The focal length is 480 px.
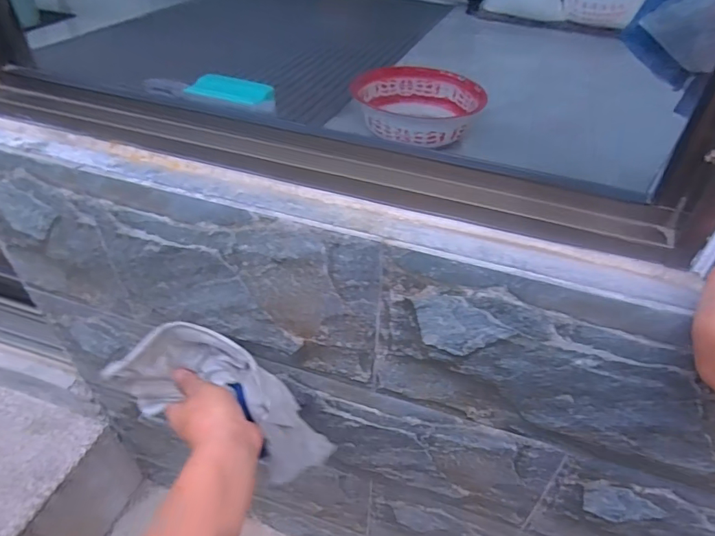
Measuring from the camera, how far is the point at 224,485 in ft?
1.32

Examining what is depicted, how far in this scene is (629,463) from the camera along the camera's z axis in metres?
0.42

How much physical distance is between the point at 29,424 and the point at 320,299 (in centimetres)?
62.4

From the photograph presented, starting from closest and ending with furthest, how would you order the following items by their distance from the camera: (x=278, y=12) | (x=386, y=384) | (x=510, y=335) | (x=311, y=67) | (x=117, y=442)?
(x=510, y=335), (x=386, y=384), (x=117, y=442), (x=311, y=67), (x=278, y=12)

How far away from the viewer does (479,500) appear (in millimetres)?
547

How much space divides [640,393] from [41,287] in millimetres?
624

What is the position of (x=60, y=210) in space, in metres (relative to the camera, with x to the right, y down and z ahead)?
(-0.275, -0.054, 0.469)

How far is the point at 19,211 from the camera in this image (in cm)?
49.0

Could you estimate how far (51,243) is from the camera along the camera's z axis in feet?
1.66

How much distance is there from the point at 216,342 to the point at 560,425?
0.33 metres

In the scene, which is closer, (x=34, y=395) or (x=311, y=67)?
(x=34, y=395)

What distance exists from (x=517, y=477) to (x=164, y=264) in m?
0.41

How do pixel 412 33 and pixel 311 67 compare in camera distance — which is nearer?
pixel 311 67

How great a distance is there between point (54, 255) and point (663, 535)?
694 mm

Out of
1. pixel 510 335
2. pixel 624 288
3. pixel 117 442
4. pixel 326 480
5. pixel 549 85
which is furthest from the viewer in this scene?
pixel 549 85

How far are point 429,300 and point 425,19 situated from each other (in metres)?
2.06

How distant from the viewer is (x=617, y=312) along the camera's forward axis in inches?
12.74

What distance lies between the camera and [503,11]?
2134 mm

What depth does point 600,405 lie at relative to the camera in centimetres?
38.1

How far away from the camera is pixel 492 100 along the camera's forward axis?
7.705 feet

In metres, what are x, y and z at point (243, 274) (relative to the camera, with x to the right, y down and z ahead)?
(-0.101, 0.006, 0.437)

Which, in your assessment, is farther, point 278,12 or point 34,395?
point 278,12

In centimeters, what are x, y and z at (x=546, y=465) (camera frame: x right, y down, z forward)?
(18.9, 19.8, 46.2)
